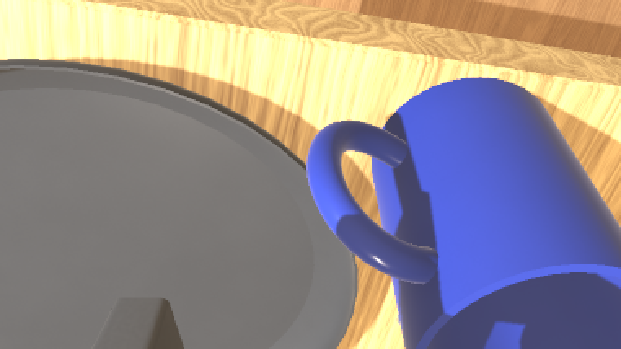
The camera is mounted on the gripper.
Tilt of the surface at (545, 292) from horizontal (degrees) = 90
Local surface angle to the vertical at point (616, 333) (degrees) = 0
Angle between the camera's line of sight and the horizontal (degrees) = 50
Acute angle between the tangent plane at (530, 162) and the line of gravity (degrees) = 0
